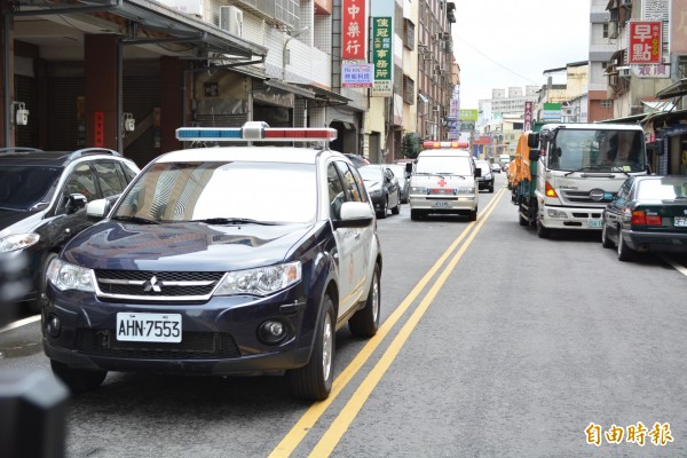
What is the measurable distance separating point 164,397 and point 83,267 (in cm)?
108

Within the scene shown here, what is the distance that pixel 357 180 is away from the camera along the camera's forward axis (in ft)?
26.7

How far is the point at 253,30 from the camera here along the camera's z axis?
27672 mm

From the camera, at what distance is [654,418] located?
215 inches

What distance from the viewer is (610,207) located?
658 inches

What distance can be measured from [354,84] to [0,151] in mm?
29109

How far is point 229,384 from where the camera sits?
622 centimetres

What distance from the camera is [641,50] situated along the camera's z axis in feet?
106

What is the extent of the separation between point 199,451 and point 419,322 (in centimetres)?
456

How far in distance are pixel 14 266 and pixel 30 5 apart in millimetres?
15408

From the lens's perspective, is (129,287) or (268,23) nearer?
(129,287)

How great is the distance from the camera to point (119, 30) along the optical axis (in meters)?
19.3

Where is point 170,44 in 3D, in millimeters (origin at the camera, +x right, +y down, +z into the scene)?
(-4201, -4478, 21500)

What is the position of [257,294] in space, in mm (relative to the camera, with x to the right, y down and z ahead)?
(-506, 385, 5191)

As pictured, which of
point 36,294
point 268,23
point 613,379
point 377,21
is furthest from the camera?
point 377,21

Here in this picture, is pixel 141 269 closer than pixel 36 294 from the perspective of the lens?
Yes

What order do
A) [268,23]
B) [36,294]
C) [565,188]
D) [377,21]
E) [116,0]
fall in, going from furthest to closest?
1. [377,21]
2. [268,23]
3. [565,188]
4. [116,0]
5. [36,294]

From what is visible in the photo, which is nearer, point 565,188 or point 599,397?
point 599,397

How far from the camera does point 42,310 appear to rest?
18.3 feet

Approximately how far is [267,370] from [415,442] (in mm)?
962

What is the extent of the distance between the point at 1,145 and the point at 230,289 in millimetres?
12188

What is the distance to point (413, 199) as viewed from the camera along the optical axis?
2466 cm

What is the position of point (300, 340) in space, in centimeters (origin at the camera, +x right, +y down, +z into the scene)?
(-26, 66, 528)
